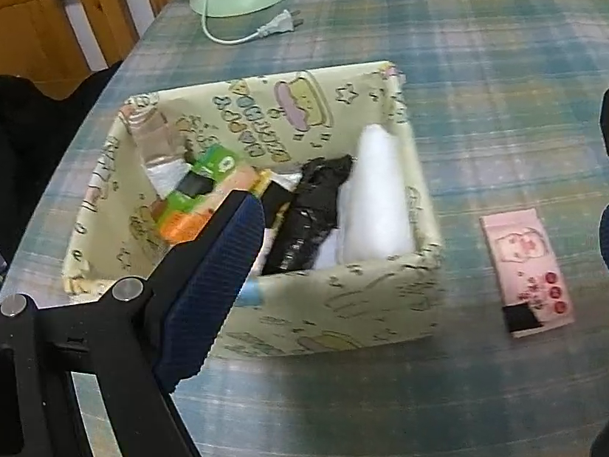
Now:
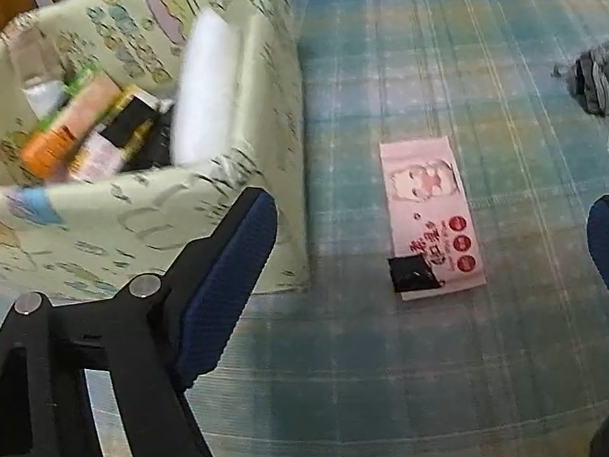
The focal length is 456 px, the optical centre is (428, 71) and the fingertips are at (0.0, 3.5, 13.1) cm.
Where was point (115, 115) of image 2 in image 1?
[258, 198]
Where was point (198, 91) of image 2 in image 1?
[385, 194]
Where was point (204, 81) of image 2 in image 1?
[388, 186]
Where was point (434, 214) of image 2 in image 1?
[533, 272]
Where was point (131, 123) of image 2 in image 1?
[274, 205]
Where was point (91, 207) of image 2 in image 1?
[300, 292]
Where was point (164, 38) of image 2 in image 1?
[289, 125]
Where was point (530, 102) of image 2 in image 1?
[594, 177]
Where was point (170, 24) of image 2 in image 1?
[297, 115]
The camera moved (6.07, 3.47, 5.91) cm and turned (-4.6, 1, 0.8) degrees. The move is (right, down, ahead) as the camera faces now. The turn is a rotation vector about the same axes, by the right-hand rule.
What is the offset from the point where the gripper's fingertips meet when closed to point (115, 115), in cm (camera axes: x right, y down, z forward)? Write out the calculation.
In image 1: (258, 198)
Lens distortion: too large to triangulate
Depth by eye ≈ 20.3 cm
Right of the camera ≈ -16.9 cm
Down from the camera ≈ 2.4 cm
From the fingertips = (right, down, depth) − fingertips = (-16.9, 2.4, 20.3) − (0.0, 3.5, 13.1) = (-16.9, -1.1, 7.2) cm
Between the fingers? no
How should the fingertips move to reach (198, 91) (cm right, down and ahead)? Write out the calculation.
In image 1: (385, 194)
Lens distortion: too large to triangulate
Depth by eye ≈ 15.5 cm
Right of the camera ≈ -8.6 cm
Down from the camera ≈ 0.7 cm
From the fingertips = (right, down, depth) − fingertips = (-8.6, 0.7, 15.5) − (0.0, 3.5, 13.1) = (-8.6, -2.8, 2.4) cm
Between the fingers? no
